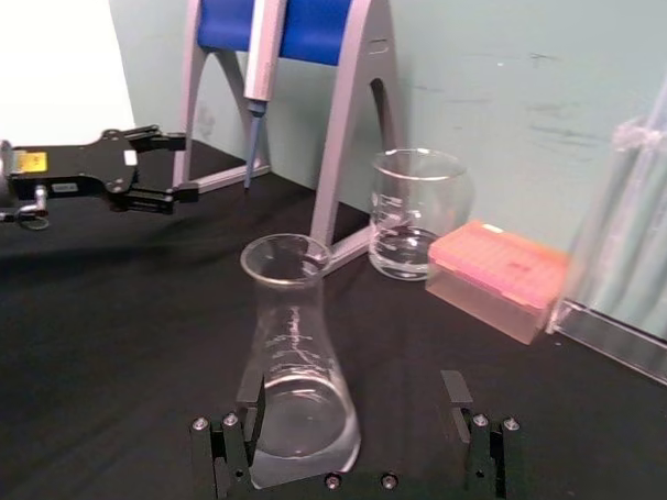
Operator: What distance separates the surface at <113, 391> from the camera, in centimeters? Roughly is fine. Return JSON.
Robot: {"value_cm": 32}
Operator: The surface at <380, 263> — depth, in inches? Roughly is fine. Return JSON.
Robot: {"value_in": 18}
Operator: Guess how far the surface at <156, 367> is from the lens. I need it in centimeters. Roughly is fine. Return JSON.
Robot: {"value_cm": 34}
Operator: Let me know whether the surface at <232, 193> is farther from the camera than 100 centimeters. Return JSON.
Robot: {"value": false}
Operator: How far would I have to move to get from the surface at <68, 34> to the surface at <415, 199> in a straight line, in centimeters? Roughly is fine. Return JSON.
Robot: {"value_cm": 91}
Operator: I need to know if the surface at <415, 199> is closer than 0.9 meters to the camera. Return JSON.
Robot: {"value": true}
